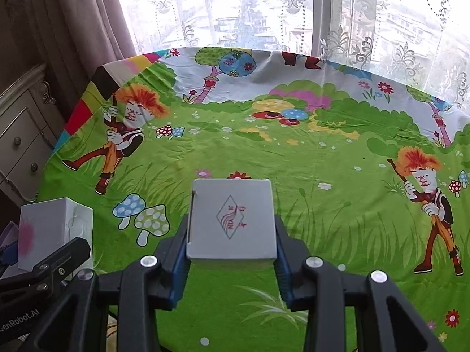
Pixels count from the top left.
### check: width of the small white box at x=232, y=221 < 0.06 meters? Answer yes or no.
Yes.

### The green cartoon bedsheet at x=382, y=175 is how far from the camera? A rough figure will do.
0.30 meters.

